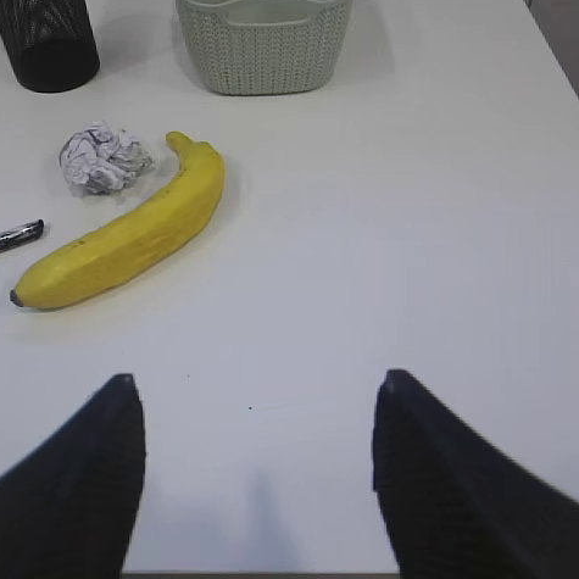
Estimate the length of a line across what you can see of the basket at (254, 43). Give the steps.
Real size ≈ 13.3 cm
Opposite edges: (187, 44), (341, 44)
Apparent size = 341 - 187 = 154 px
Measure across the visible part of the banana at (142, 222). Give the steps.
Real size ≈ 16.4 cm
Opposite edges: (55, 307), (216, 151)
Apparent size = √((216 - 55)² + (307 - 151)²) = 224 px
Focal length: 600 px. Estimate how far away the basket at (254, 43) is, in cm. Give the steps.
Distance = focal length · real size / apparent size = 600 · 13.3 / 154 = 51.8 cm
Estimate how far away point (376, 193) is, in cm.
46.6
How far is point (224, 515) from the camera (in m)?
0.319
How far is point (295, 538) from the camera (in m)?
0.311
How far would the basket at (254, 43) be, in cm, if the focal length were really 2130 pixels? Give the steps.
Distance = focal length · real size / apparent size = 2130 · 13.3 / 154 = 184.0 cm
